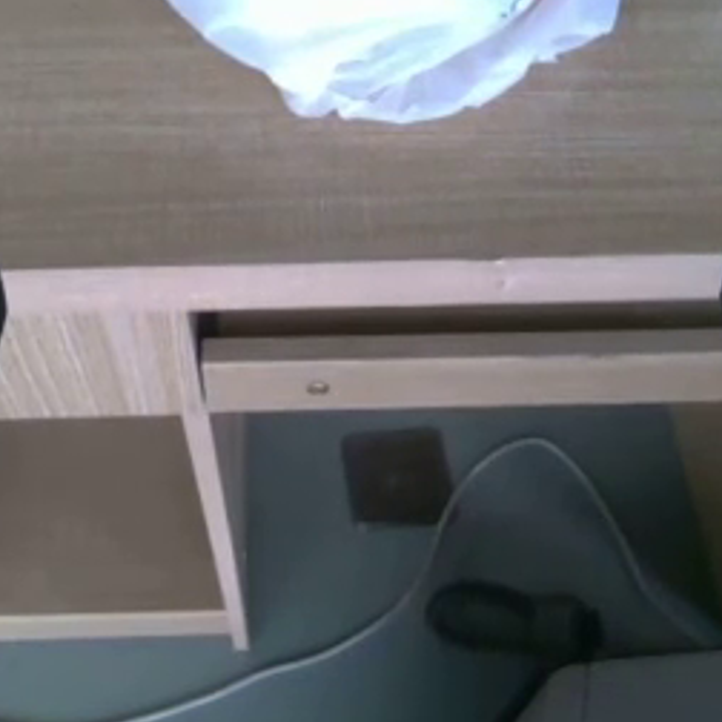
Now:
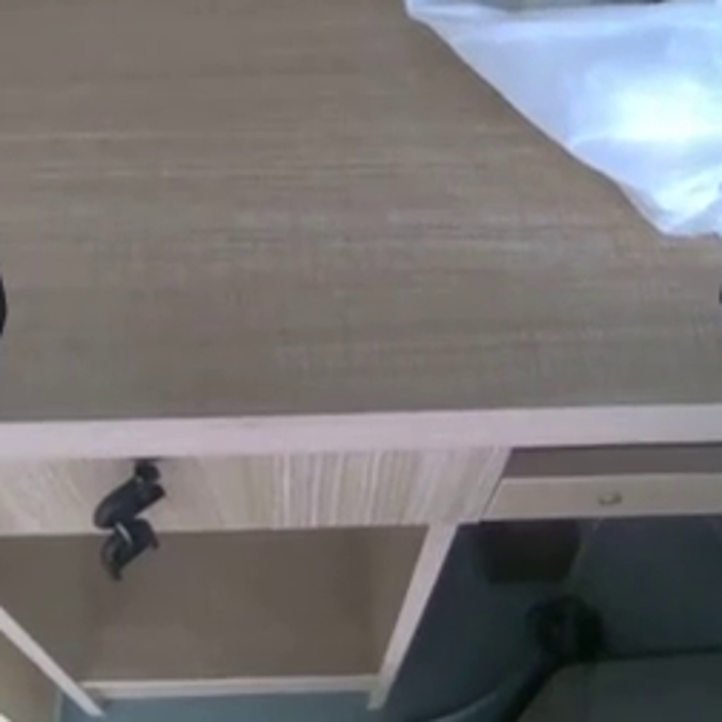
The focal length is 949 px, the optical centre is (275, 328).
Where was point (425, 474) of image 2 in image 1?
[121, 354]
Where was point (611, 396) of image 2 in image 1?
[223, 255]
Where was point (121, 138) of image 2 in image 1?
out of view
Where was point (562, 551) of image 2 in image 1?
[433, 501]
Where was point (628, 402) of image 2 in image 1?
[238, 260]
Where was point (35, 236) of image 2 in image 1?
out of view
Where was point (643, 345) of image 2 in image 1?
[265, 213]
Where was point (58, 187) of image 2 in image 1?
out of view
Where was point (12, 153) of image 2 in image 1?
out of view
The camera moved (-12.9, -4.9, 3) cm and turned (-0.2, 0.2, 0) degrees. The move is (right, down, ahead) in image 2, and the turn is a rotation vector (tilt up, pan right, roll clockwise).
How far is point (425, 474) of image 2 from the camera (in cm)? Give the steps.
In image 1: (121, 354)
Lens distortion: small
Without the rotation = (121, 354) rotated by (0.2, -0.2, 0) degrees = (118, 351)
Shift in x = 118 - 425 = -307 px
Pixels from centre = 118 - 275 = -157 px
Depth = (focal length · move right - pixels from centre · move ahead) / shift = (949 · (-12.9) - (-157) · 3) / (-307) = (-12242.1 - (-471)) / (-307) = -11771.1 / (-307) = 38.3 cm
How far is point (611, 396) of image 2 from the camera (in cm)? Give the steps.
In image 1: (223, 255)
Lens distortion: small
Without the rotation = (223, 255) rotated by (0.2, -0.2, 0) degrees = (220, 252)
Shift in x = 220 - 611 = -391 px
Pixels from centre = 220 - 275 = -55 px
Depth = (focal length · move right - pixels from centre · move ahead) / shift = (949 · (-12.9) - (-55) · 3) / (-391) = (-12242.1 - (-165)) / (-391) = -12077.1 / (-391) = 30.9 cm
